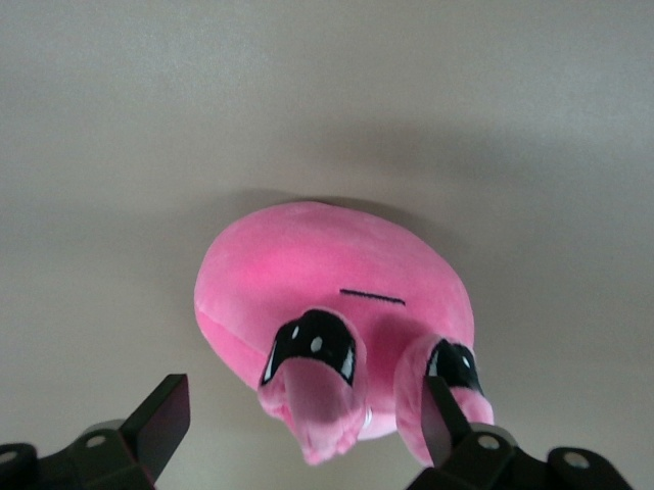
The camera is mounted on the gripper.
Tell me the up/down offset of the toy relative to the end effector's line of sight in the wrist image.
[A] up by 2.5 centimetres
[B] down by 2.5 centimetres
[A]
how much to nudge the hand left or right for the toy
Right by 0.8 centimetres
